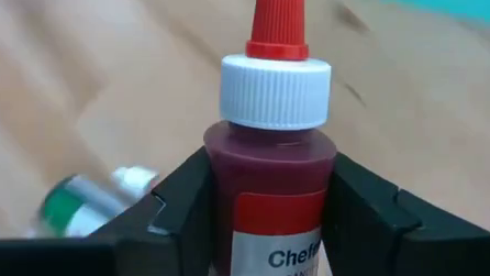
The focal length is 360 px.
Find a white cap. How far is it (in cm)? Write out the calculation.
Position in the image: (276, 90)
Opposite edges: (221, 90), (328, 97)
Size in the image = √((328 - 221)² + (97 - 90)²) = 107 px
Actual size ≈ 2.6 cm
Depth = focal length · actual size / size in the image = 360 · 2.6 / 107 = 8.7 cm
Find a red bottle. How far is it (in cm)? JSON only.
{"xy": [268, 148], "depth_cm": 8.3}
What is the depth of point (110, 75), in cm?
23.4
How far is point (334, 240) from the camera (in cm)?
8.9
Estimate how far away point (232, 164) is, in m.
0.083
